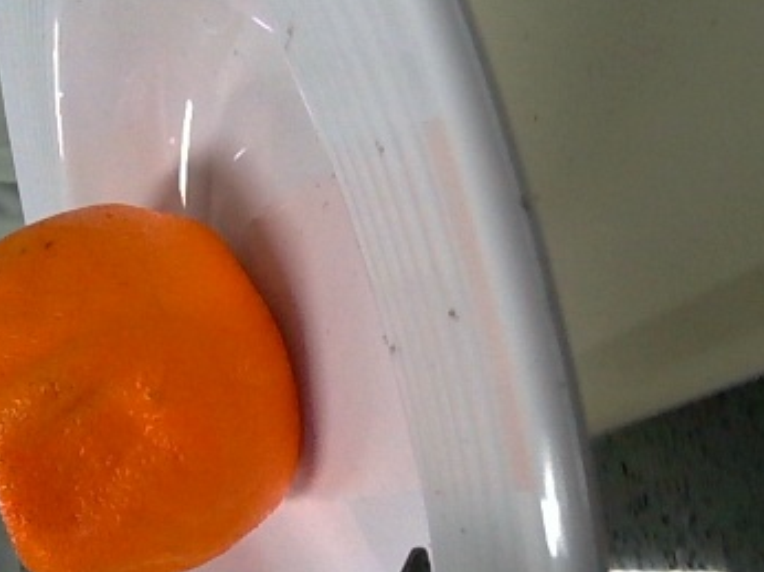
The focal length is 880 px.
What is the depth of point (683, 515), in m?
0.190
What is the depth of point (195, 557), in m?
0.152
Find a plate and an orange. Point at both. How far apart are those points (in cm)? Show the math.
Plate: at (522, 409), depth: about 5.8 cm
Orange: at (122, 398), depth: about 13.8 cm
Difference across the image: about 4.9 cm
Depth difference = 13.8 - 5.8 = 8.0 cm
Total distance = sqrt(difference across the image^2 + depth difference^2) = sqrt(4.9^2 + 8.0^2) = 9.4 cm
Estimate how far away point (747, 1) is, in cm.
15.0
